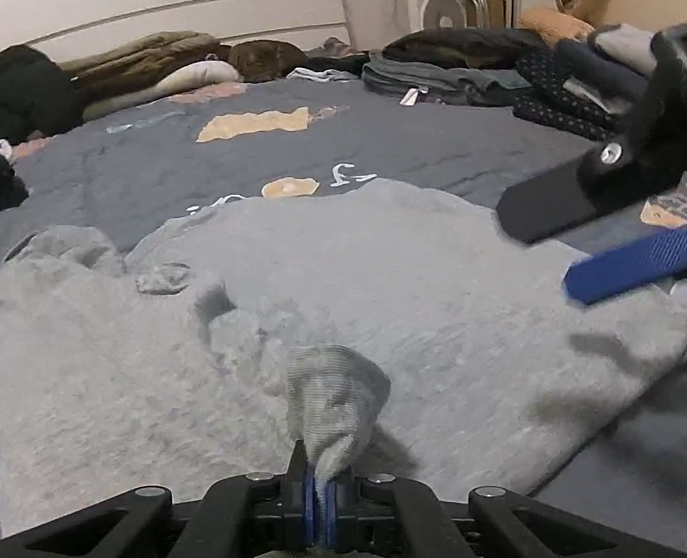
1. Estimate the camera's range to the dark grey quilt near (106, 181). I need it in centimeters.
61.6
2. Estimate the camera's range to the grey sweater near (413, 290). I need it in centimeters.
25.7
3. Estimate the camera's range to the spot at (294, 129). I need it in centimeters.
74.7
